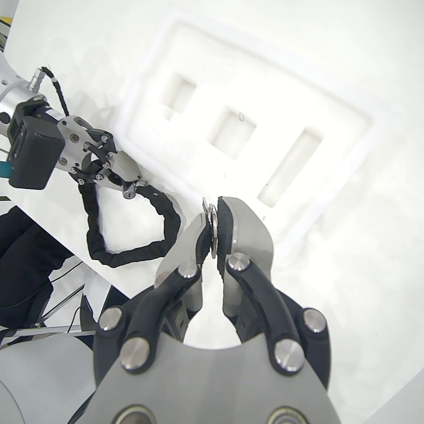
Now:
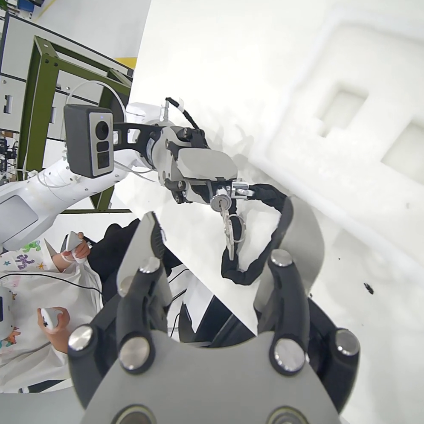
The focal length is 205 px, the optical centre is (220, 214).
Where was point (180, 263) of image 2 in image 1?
[71, 254]
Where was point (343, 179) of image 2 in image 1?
[182, 156]
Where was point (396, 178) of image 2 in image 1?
[216, 155]
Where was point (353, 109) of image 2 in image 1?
[189, 98]
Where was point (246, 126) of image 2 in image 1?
[114, 106]
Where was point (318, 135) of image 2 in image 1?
[165, 118]
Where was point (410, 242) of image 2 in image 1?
hidden
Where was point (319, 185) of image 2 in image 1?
[166, 161]
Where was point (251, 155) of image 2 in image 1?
[115, 133]
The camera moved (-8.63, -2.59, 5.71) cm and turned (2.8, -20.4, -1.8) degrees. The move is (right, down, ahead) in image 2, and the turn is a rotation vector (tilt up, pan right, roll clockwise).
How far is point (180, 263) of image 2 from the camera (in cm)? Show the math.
Match in image 1: (71, 254)
Lens distortion: small
Corrected for the turn = (71, 254) rotated by (-2.8, 20.4, 1.8) degrees = (161, 254)
Disparity in x = 161 - 180 = -19 px
Pixels from centre = 161 - 220 = -59 px
Depth = (focal length * move right - pixels from centre * move ahead) / disparity = (205 * (-8.63) - (-59) * 5.71) / (-19) = (-1769.15 - (-336.89)) / (-19) = -1432.26 / (-19) = 75.4 cm
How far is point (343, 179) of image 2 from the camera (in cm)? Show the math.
Match in image 1: (182, 156)
Lens distortion: small
Corrected for the turn = (182, 156) rotated by (-2.8, 20.4, 1.8) degrees = (257, 167)
Disparity in x = 257 - 343 = -86 px
Pixels from centre = 257 - 220 = 37 px
Depth = (focal length * move right - pixels from centre * move ahead) / disparity = (205 * (-8.63) - 37 * 5.71) / (-86) = (-1769.15 - 211.27) / (-86) = -1980.42 / (-86) = 23.0 cm
